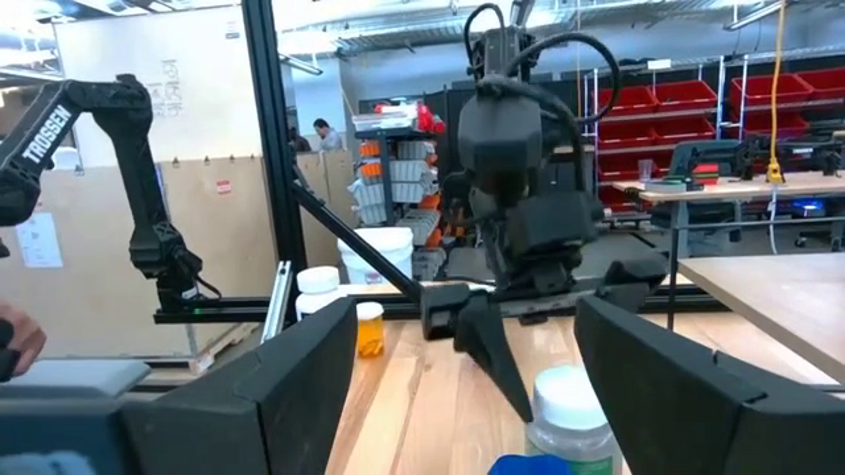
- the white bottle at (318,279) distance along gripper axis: 380mm
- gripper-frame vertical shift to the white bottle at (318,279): 175mm down
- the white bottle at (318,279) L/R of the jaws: left
